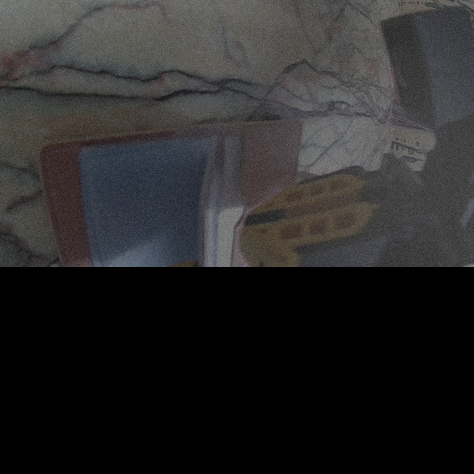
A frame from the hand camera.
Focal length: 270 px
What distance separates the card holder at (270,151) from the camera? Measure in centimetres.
16.2
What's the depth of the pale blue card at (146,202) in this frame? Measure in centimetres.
10.4
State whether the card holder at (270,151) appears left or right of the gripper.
right
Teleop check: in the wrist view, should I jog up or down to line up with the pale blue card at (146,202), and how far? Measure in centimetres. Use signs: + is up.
1.2
